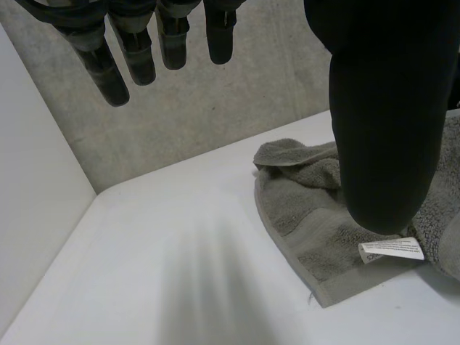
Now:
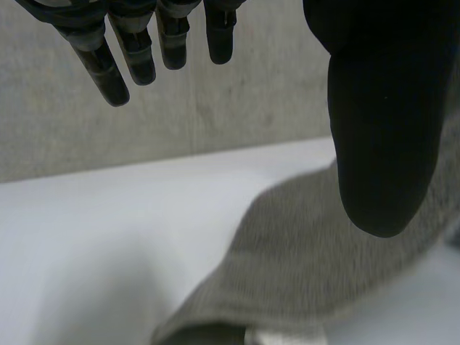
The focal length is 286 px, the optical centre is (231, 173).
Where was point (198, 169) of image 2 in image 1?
[305, 133]
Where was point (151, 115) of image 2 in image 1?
[255, 92]
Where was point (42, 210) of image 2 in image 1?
[193, 186]
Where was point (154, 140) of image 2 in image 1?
[262, 113]
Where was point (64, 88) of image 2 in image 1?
[185, 86]
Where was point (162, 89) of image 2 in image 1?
[261, 66]
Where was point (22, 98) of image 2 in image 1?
[159, 102]
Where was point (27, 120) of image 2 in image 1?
[165, 118]
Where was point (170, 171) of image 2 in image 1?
hidden
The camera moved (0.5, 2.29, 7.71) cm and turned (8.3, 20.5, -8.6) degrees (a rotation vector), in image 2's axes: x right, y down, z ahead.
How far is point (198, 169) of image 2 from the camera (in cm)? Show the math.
In image 1: (305, 133)
Lens distortion: small
Corrected for the turn = (305, 133) rotated by (-8.3, -20.5, 8.6) degrees = (203, 179)
Parallax in y = 179 − 169 = 10 px
Pixels from centre = 179 − 173 = 6 px
Depth = (focal length × move down − pixels from centre × move ahead) ÷ parallax = (286 × 2.29 − 6 × 7.71) ÷ 10 = (654.94 − 46.26) ÷ 10 = 608.68 ÷ 10 = 60.9 cm
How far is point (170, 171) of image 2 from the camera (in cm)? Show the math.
In image 1: hidden, so can't triangulate
Depth ≈ 59.3 cm
